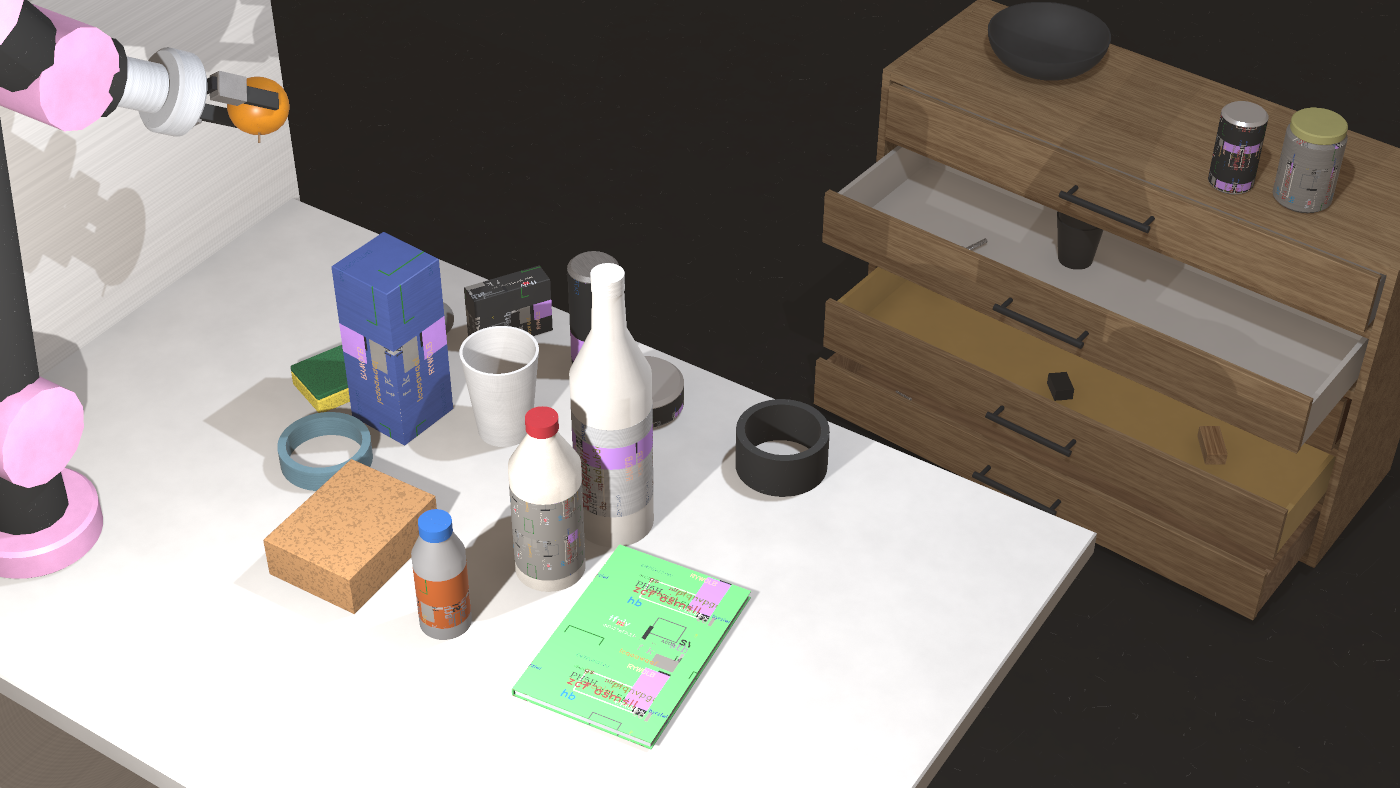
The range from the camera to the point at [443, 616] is 184 centimeters.
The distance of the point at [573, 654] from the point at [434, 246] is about 208 centimeters.
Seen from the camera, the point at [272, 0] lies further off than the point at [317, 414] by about 245 centimeters.
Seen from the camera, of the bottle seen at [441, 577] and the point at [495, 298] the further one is the point at [495, 298].
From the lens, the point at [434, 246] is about 382 centimeters away.
